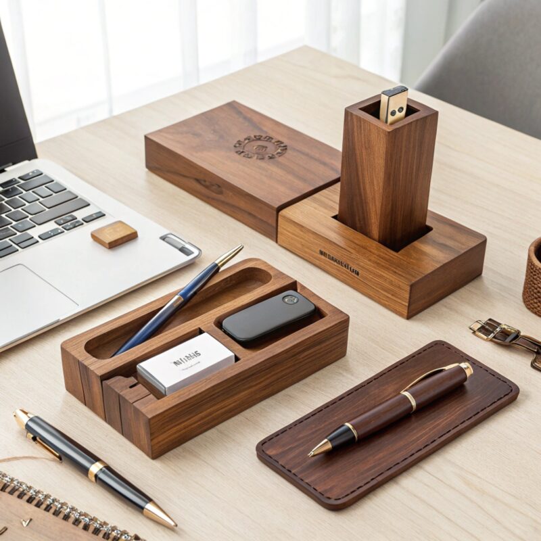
Euclidean the brown wooden pen at pixel column 397, row 406–the wooden base block at pixel column 381, row 263 ... 14.9 cm.
Euclidean the black pen with gold trim at pixel column 88, row 464–the stitched leather mat at pixel column 388, row 442 ... 20.1 cm.
the brown wooden pen at pixel column 397, row 406 real width ... 1.5 cm.
the stitched leather mat depth ... 89.1 cm.
the wooden base block at pixel column 381, row 263 max extent ... 15.9 cm.
